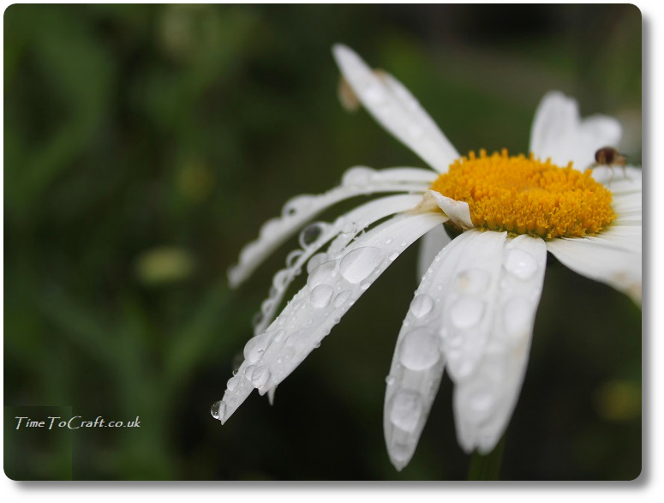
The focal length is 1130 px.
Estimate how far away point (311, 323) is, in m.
0.123
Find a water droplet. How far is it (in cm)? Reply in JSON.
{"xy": [517, 318], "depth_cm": 11.4}
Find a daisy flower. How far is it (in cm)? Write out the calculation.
Location: (458, 268)
Edge pixels: (215, 405), (637, 169)
Apparent size = √((637 - 215)² + (405 - 169)²) = 484 px
Physical size ≈ 5.6 cm
Depth = focal length · physical size / apparent size = 1130 · 5.6 / 484 = 13.1 cm
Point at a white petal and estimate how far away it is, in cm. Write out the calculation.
Location: (429, 340)
Edge pixels: (390, 458), (474, 230)
Apparent size = √((474 - 390)² + (458 - 230)²) = 243 px
Physical size ≈ 2.5 cm
Depth = focal length · physical size / apparent size = 1130 · 2.5 / 243 = 11.6 cm
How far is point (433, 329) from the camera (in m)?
0.117
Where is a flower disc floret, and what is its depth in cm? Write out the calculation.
Location: (527, 195)
Edge pixels: (438, 178), (614, 212)
Apparent size = √((614 - 438)² + (212 - 178)²) = 179 px
Physical size ≈ 2.2 cm
Depth = focal length · physical size / apparent size = 1130 · 2.2 / 179 = 13.9 cm
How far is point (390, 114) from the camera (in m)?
0.163
